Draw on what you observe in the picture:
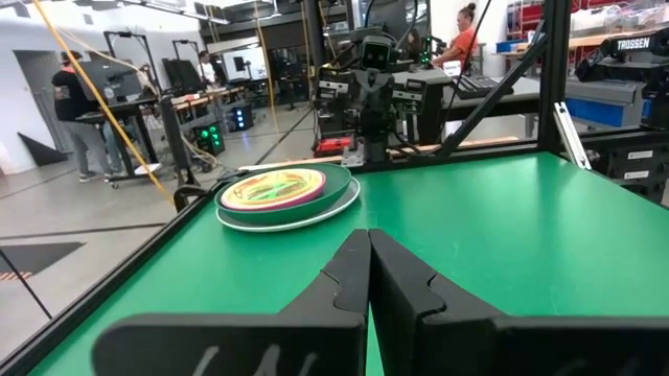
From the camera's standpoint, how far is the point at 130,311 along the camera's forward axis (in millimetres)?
394

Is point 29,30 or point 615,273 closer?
point 615,273

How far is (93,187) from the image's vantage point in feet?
14.607

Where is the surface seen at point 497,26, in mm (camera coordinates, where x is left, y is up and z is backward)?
(-2427, 2515, -5112)

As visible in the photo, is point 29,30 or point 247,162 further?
point 29,30

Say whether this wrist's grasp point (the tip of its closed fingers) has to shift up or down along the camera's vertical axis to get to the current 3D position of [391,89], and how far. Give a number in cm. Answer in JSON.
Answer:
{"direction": "up", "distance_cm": 18.9}

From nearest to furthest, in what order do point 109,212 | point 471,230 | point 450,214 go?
point 471,230
point 450,214
point 109,212

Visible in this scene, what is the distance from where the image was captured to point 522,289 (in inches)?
12.98

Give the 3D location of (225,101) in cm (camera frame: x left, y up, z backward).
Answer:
(171.0, 137.0, -514.6)

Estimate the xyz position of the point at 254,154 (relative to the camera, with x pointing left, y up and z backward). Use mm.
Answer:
(1011, 459, -4129)

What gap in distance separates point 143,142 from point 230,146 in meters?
1.059

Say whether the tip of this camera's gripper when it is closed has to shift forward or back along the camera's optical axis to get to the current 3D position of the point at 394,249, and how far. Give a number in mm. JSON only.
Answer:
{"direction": "back", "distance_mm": 20}

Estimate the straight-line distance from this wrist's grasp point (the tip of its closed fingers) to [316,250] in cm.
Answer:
36.2

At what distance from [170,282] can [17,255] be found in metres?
3.427

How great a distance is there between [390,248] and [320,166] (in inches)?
24.21

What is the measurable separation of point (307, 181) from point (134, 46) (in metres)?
4.959

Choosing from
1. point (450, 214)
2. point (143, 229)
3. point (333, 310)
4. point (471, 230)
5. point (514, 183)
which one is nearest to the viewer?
point (333, 310)

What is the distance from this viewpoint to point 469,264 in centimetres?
38.0

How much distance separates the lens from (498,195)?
0.533 meters

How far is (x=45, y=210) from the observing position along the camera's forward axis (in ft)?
12.519

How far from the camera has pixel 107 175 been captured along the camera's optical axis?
175.35 inches

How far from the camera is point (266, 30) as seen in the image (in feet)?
14.296

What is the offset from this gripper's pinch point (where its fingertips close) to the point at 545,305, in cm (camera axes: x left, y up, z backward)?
(-17.9, -8.5, -19.7)

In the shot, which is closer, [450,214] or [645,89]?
[450,214]

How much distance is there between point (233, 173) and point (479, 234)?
1.928 ft

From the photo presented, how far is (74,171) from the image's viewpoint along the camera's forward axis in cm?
522.3

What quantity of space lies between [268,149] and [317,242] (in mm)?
3810
